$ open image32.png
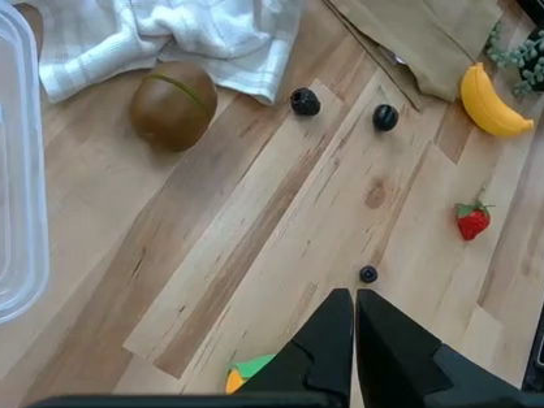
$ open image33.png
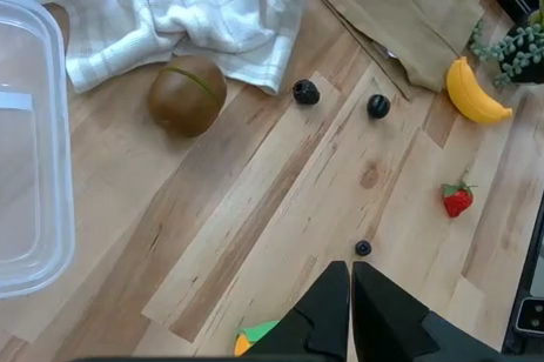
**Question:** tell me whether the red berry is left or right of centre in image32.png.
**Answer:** Right

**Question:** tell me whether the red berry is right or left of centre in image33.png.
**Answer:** Right

